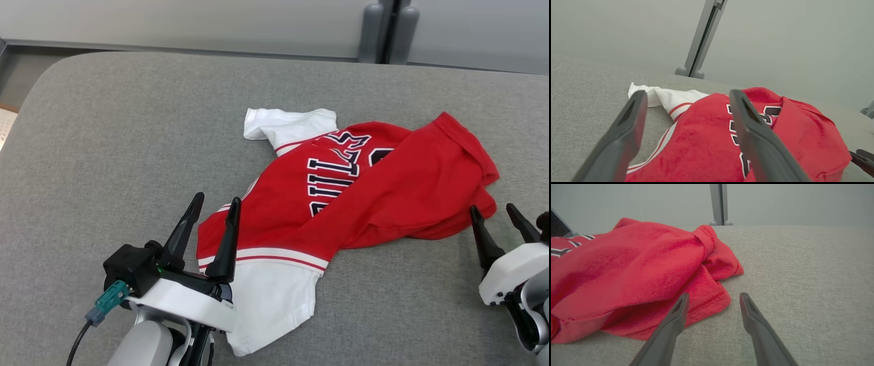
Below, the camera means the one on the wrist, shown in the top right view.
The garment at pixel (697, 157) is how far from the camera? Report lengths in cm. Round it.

The camera is 18 cm from the garment at pixel (697, 157).

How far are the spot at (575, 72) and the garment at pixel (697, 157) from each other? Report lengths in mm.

Looks like 251 mm.

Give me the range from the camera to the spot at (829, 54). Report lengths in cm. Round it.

That's 90 cm.

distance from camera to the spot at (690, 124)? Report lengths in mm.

It's 196 mm away.

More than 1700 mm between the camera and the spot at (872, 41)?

no

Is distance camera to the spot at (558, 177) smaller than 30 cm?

yes

